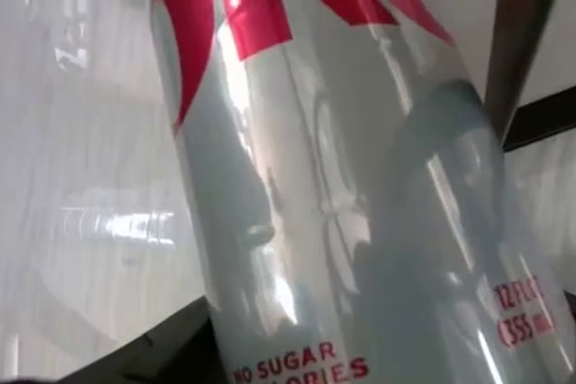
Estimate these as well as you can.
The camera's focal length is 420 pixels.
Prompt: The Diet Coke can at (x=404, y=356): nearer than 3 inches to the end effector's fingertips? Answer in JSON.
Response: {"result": true}

